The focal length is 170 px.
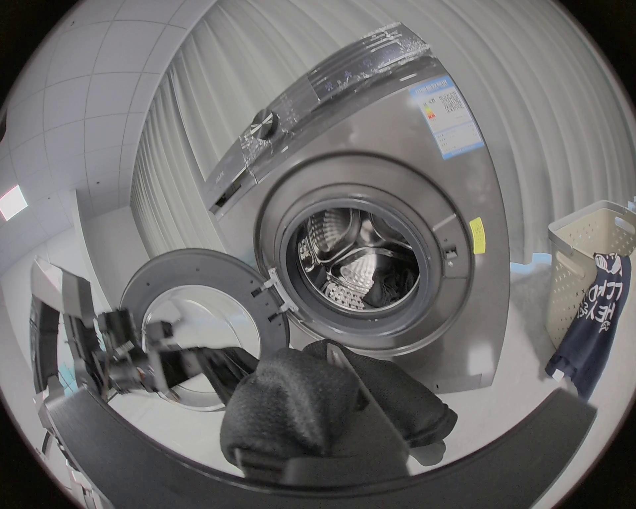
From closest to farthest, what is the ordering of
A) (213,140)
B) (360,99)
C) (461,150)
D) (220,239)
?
(461,150) < (360,99) < (213,140) < (220,239)

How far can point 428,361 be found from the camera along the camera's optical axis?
31.8 cm

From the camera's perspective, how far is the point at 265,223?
375 mm

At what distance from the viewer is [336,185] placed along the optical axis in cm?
27.6

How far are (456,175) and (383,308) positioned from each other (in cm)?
33.5

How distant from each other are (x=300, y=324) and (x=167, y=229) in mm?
2230

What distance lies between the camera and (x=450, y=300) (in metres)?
0.256

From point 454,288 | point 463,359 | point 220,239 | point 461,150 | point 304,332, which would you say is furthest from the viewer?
point 220,239

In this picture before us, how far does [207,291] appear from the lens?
34.2 cm

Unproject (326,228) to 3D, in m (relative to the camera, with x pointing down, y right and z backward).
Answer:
(-0.095, 0.028, -0.655)

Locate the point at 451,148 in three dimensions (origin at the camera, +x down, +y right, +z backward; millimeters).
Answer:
(-140, 175, -171)

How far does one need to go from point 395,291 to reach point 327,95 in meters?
0.484

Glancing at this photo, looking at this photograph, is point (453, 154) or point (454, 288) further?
point (454, 288)

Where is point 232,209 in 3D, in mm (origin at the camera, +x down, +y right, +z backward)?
(-109, -214, -391)

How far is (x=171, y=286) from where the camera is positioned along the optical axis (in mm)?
308

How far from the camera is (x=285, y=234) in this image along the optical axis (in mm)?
353

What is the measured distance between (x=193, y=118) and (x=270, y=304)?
5.087ft

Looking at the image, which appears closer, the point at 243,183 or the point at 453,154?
the point at 453,154

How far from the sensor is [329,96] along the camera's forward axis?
0.651 ft

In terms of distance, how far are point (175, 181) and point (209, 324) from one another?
1719 mm

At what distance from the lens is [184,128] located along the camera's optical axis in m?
1.002

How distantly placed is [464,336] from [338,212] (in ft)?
1.680
